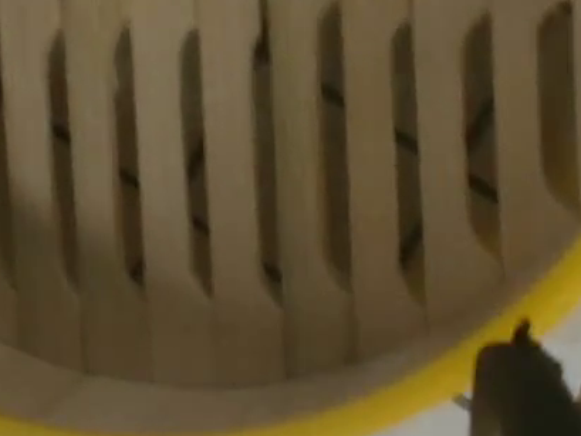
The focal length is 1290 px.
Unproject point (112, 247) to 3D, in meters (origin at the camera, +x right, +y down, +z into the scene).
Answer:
(-0.037, 0.006, 0.264)

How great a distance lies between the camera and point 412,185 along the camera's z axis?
0.839ft

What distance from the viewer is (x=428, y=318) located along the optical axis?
0.831 feet

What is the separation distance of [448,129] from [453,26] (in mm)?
20

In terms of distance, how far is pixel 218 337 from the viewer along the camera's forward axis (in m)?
0.263

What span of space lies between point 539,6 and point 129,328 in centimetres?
10.4

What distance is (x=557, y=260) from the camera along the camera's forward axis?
210 mm

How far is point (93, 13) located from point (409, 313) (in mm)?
86

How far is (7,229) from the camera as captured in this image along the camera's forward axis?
10.75 inches

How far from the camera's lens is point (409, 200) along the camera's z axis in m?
0.256

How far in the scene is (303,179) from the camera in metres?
0.255

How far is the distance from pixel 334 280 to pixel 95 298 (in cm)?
5.0

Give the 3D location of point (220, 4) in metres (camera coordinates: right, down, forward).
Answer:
(-0.013, -0.042, 0.249)

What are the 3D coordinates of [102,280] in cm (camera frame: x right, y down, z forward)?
(-3.9, 1.3, 26.6)

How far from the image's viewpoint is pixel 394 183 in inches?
9.89

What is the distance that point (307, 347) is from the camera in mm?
260

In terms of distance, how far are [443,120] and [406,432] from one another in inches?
2.93

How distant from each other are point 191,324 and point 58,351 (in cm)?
3.0
